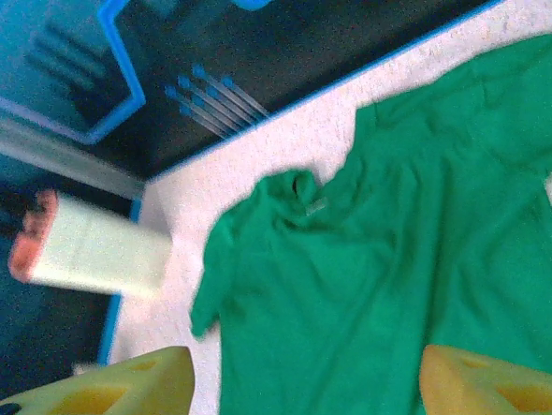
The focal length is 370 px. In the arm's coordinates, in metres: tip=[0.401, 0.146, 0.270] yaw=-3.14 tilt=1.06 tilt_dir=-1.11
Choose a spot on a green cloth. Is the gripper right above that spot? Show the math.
Green cloth: at (431, 243)
Where the gripper would land: (516, 384)
Offset right in the picture: about -0.042 m
Offset up in the picture: about 0.122 m
Picture right, in the arm's axes = (cos(yaw), sin(yaw)) = (cos(-3.14), sin(-3.14)) = (-1.000, -0.002)
Picture up, in the arm's axes = (-sin(yaw), cos(yaw)) = (0.002, -1.000)
Move = offset right * picture right + offset up * picture up = -0.042 * (-1.000, -0.002) + 0.122 * (0.002, -1.000) = (0.042, -0.122) m
New position = tip + move = (0.401, 0.146) + (0.042, -0.122) = (0.443, 0.024) m
Distance to move = sqrt(0.042^2 + (-0.122)^2) = 0.129 m
Lined up (within 0.02 m)? 0.129 >= 0.02, so no
